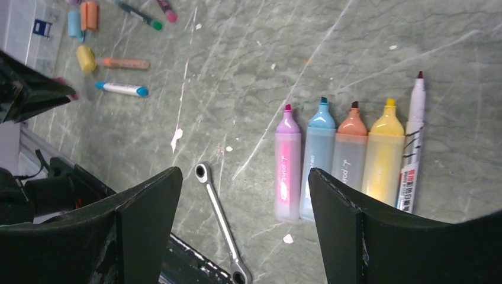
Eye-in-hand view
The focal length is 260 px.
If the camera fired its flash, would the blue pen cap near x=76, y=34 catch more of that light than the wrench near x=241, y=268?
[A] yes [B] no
B
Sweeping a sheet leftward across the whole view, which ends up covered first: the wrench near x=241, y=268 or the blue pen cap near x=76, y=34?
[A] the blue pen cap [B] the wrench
B
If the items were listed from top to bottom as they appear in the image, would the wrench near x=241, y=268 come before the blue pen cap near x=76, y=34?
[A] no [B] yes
A
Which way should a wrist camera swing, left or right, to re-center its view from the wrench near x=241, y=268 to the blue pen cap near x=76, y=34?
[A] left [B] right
A
